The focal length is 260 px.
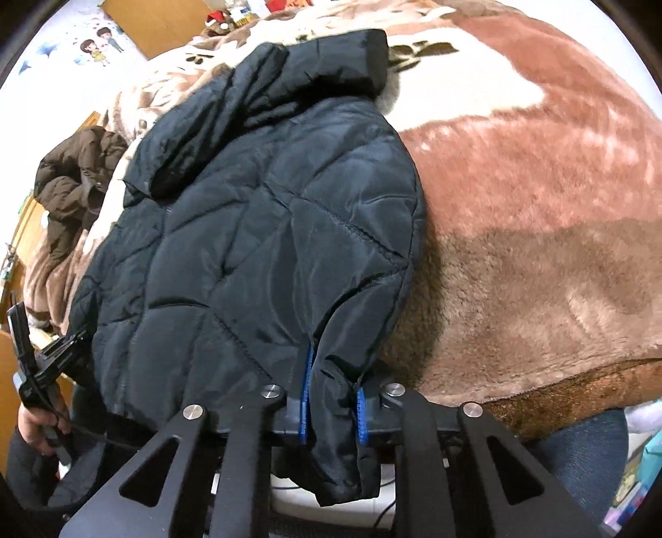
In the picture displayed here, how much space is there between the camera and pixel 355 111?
186mm

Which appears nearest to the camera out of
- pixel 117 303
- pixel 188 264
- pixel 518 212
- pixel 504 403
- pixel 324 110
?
pixel 504 403

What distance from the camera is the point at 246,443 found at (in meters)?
0.053

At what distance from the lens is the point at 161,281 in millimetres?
194

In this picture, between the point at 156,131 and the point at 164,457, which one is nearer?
the point at 164,457

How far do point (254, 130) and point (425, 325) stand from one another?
0.852 feet

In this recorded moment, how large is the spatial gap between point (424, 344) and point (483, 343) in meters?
0.032

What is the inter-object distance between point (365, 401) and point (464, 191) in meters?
0.142

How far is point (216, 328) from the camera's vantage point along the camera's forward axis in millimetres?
140

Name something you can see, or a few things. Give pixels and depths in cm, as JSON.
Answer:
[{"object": "blanket", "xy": [537, 206], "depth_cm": 11.9}]

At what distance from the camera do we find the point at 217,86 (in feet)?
0.731

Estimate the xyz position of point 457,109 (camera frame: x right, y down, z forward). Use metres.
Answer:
(0.126, -0.167, 0.186)

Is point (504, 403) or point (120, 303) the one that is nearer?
point (504, 403)

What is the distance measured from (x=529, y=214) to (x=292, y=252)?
150 millimetres

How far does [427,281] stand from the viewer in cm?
13.3

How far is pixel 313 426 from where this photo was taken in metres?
0.079

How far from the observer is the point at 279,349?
4.79 inches

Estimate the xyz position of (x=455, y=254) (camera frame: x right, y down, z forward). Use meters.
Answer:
(0.071, -0.014, 0.131)
